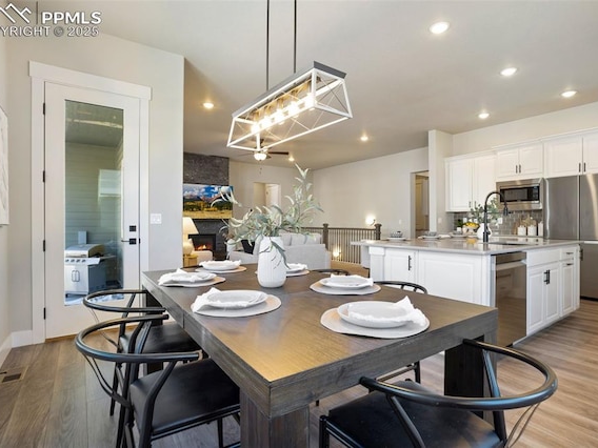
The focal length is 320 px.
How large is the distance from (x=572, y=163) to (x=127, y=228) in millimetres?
6131

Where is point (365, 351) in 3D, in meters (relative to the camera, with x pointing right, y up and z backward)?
(0.18, -0.35, -0.87)

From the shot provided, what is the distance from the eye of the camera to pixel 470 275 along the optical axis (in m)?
2.64

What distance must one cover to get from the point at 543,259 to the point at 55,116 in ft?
15.8

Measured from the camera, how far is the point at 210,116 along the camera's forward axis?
5703mm

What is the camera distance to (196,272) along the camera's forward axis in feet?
6.39

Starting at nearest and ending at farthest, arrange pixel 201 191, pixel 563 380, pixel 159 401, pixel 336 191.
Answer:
pixel 159 401 < pixel 563 380 < pixel 201 191 < pixel 336 191

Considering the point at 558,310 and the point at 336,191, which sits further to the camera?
the point at 336,191

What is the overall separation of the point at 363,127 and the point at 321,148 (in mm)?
1992

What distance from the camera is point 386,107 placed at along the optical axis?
5147mm

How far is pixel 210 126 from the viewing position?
20.7 feet

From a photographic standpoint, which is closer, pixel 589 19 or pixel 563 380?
pixel 563 380

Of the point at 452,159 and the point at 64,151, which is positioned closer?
the point at 64,151

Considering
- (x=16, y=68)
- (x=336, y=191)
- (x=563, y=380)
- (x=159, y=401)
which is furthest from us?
(x=336, y=191)

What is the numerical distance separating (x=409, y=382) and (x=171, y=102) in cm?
352

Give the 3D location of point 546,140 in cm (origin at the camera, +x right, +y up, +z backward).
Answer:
(393, 133, -498)

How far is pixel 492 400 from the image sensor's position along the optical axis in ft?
2.40

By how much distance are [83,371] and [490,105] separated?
19.9 ft

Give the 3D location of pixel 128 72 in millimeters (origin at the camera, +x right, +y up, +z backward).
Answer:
(-1746, 1564, -3334)

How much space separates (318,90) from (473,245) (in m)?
2.19

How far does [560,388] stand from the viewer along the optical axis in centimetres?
213

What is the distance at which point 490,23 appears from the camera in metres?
2.94

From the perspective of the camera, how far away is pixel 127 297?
3.35m
